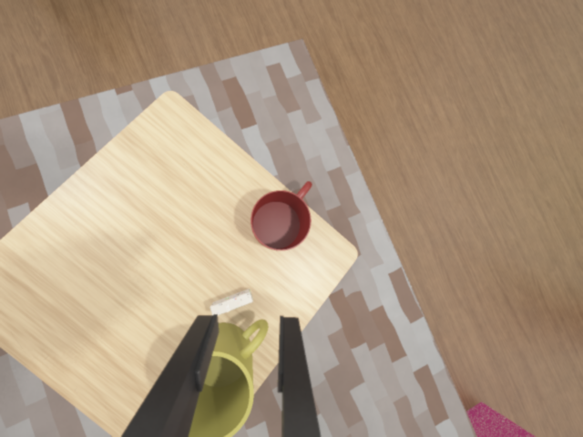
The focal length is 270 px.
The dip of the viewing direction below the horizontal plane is 79 deg.
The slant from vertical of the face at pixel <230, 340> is 0 deg.
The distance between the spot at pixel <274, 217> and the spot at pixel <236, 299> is 0.13 m.
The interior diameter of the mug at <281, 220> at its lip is 0.07 m.
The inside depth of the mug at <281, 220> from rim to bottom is 0.06 m.
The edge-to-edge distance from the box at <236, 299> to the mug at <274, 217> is 0.06 m.
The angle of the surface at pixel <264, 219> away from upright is 90 deg.
